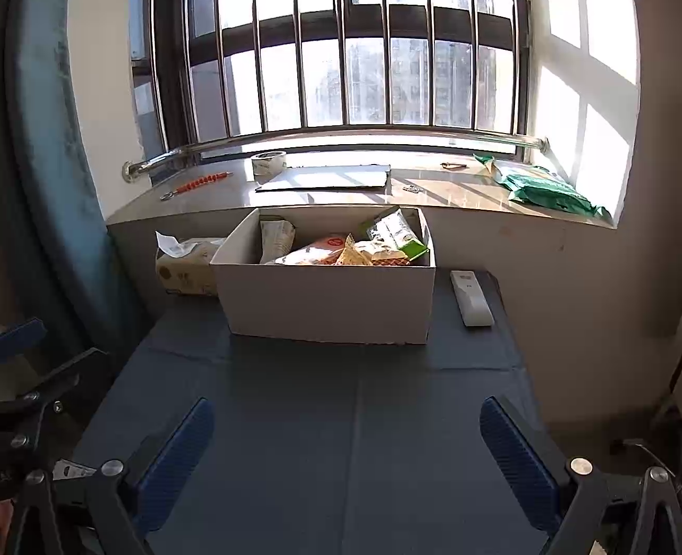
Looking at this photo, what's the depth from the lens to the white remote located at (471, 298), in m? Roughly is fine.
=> 0.45
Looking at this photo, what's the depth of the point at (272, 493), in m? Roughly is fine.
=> 0.25
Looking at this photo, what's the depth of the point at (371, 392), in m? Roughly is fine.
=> 0.35
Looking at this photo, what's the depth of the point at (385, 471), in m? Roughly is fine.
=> 0.27
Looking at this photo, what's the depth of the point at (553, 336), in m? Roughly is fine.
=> 0.63
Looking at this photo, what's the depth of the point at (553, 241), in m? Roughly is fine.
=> 0.53
